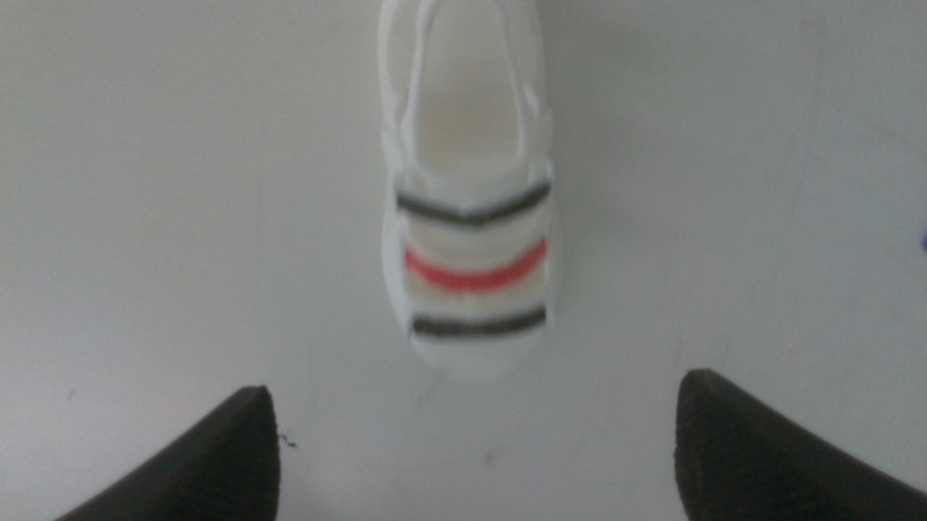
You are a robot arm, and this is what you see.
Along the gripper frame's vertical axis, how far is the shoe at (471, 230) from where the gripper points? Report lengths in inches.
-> Up by 0.6 inches.
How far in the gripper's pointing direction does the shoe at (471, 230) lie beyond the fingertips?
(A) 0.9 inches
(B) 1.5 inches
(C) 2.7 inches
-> C
